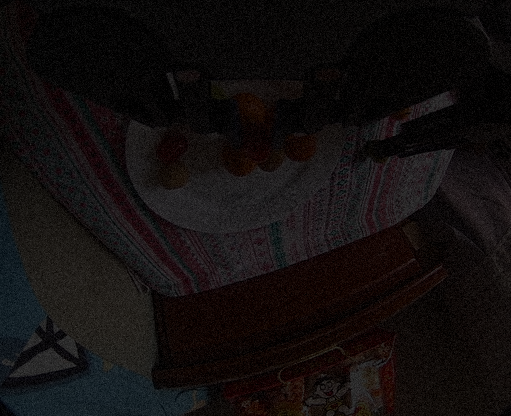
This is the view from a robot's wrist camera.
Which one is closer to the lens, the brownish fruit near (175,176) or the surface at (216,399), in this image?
brownish fruit near (175,176)

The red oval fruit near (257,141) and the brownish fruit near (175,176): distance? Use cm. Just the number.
8.9

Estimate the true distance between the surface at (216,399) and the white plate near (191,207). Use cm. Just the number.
53.5

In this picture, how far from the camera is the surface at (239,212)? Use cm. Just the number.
27.5

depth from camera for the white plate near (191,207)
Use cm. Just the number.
24.7

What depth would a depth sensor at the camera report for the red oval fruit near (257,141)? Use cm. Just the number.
13.6

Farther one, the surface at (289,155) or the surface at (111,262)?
surface at (111,262)

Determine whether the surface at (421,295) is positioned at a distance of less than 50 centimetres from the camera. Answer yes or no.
Yes.

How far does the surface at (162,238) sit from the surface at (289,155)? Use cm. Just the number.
18.2

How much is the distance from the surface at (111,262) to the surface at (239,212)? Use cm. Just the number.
20.2

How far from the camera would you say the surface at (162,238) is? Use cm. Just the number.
27.6

